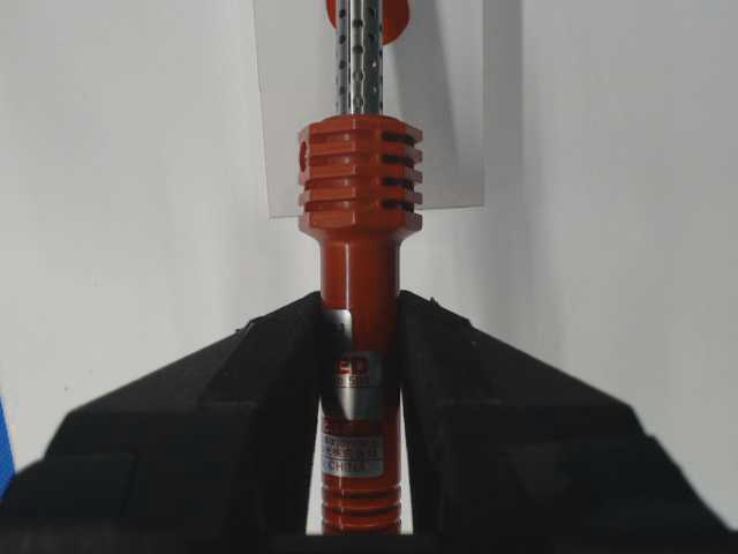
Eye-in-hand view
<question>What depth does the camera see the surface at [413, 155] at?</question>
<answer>~0.150 m.</answer>
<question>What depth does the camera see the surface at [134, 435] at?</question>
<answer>~0.077 m.</answer>
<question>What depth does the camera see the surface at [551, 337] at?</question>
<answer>~0.219 m.</answer>
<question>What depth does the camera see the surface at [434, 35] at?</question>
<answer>~0.183 m.</answer>
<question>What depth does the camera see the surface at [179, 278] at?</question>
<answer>~0.212 m.</answer>
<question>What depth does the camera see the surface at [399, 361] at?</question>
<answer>~0.148 m.</answer>
